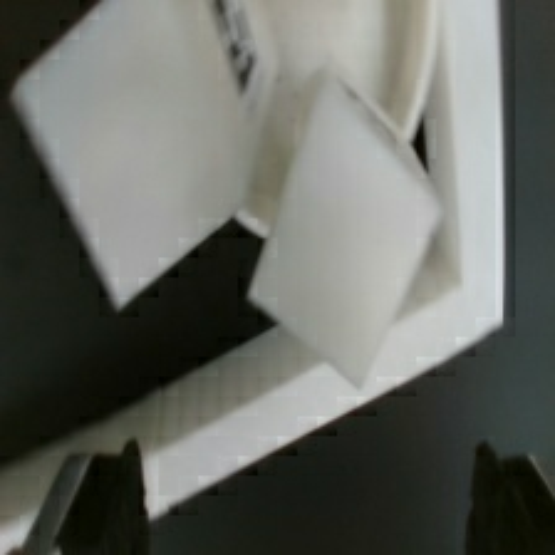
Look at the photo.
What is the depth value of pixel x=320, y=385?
18.4 cm

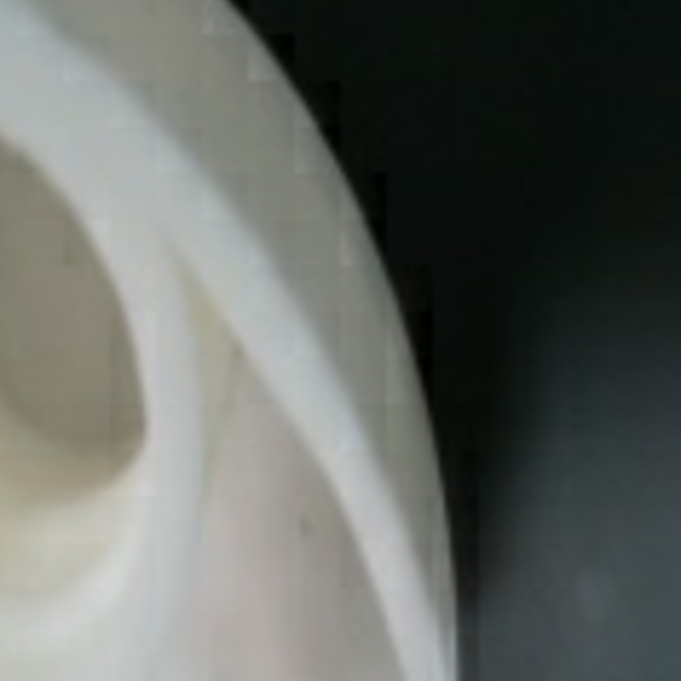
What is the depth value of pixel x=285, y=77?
8.9 cm

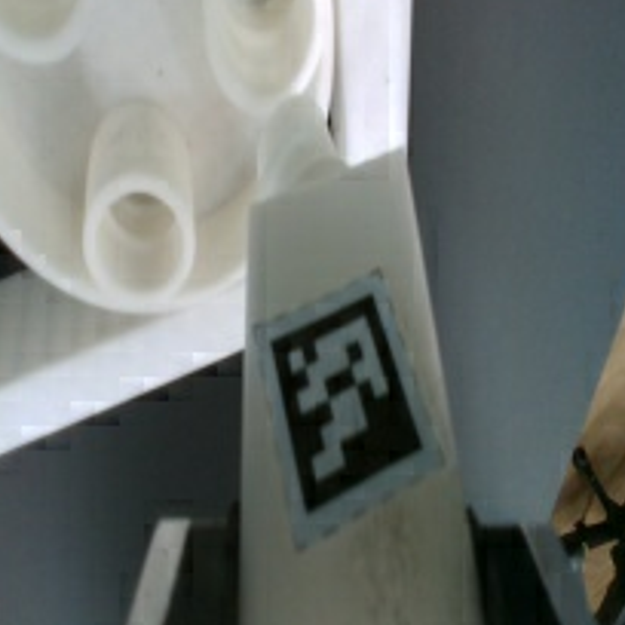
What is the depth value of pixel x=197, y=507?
28.9 cm

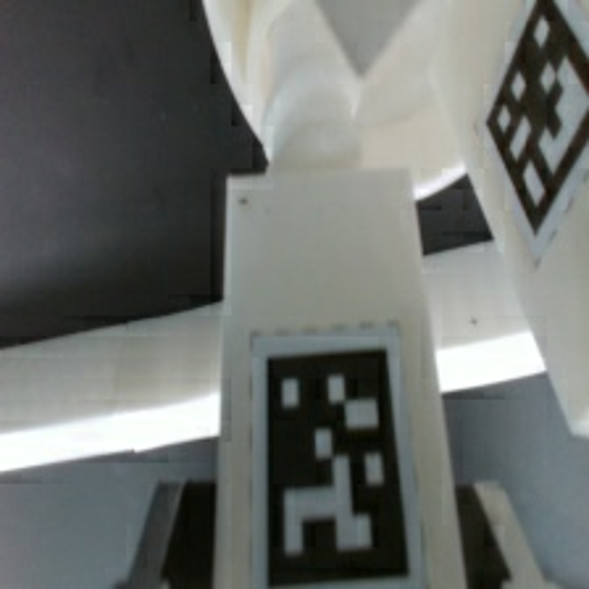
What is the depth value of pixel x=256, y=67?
11.7 cm

